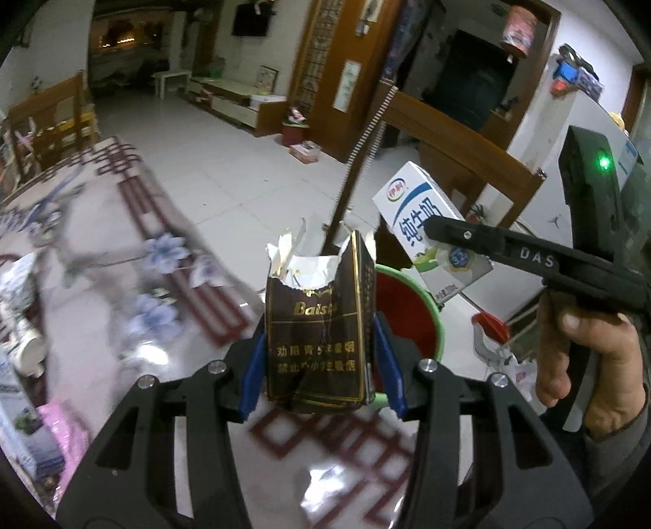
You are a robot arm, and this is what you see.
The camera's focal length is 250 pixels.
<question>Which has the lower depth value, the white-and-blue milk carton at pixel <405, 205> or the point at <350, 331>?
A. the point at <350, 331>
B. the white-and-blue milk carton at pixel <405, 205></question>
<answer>A</answer>
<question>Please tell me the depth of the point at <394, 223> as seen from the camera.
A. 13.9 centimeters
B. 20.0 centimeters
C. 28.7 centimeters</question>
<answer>B</answer>
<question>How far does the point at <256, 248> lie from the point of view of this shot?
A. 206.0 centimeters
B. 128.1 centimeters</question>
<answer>B</answer>
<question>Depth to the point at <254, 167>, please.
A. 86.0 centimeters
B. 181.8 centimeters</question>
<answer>B</answer>
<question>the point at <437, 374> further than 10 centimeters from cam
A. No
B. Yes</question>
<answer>A</answer>
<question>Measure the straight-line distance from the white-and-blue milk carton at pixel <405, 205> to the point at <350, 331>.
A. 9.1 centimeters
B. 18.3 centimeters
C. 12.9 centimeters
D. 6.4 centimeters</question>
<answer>C</answer>
